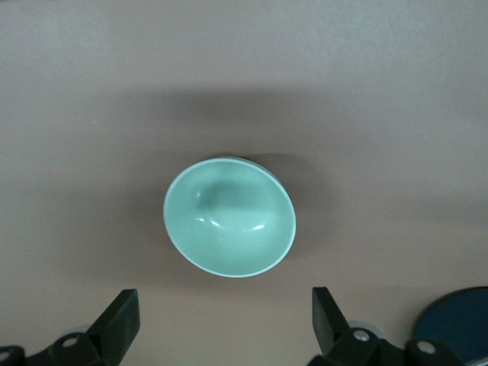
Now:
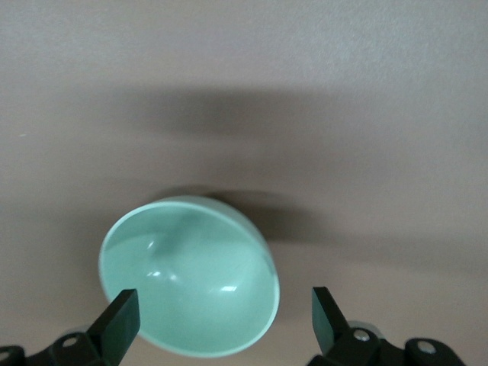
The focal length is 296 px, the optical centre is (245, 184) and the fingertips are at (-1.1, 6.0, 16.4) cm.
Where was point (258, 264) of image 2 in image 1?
[279, 207]
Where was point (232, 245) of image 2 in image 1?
[259, 194]
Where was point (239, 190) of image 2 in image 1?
[261, 152]
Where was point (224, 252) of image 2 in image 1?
[253, 200]
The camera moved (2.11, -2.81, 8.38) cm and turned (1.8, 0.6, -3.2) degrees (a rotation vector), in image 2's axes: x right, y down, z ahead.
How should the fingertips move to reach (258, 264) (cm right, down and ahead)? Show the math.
Same point in image 1: (279, 207)
Lens distortion: small
With the camera's turn undone = (279, 207) rotated by (-1.8, -0.6, 3.2) degrees = (274, 218)
Disparity in y = 218 - 264 = -46 px
Pixels from centre = 218 - 184 = 34 px
Depth = (focal length * move down - pixels from centre * move ahead) / disparity = (296 * (-2.81) - 34 * 8.38) / (-46) = (-831.76 - 284.92) / (-46) = -1116.68 / (-46) = 24.3 cm
Right of the camera = (x - centre x) * depth / focal length = (258 - 245) * 24.3 / 296 = 1.1 cm
Down from the camera = (y - centre y) * depth / focal length = (264 - 184) * 24.3 / 296 = 6.6 cm
Offset = (right, down, depth) - fingertips = (1.1, 6.6, 24.3) - (-1.1, 6.0, 16.4) = (2.2, 0.6, 7.9) cm
Is that point where the fingertips would close? no
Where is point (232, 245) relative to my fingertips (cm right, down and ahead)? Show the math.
Same point in image 1: (259, 194)
Lens distortion: small
With the camera's turn undone = (259, 194) rotated by (-1.8, -0.6, 3.2) degrees = (255, 204)
Disparity in y = 204 - 245 = -41 px
Pixels from centre = 204 - 184 = 20 px
Depth = (focal length * move down - pixels from centre * move ahead) / disparity = (296 * (-2.81) - 20 * 8.38) / (-41) = (-831.76 - 167.6) / (-41) = -999.36 / (-41) = 24.4 cm
Right of the camera = (x - centre x) * depth / focal length = (232 - 245) * 24.4 / 296 = -1.1 cm
Down from the camera = (y - centre y) * depth / focal length = (245 - 184) * 24.4 / 296 = 5.0 cm
Offset = (right, down, depth) - fingertips = (-1.1, 5.0, 24.4) - (-1.1, 6.0, 16.4) = (0.0, -1.0, 8.0) cm
Is that point where the fingertips would close? no
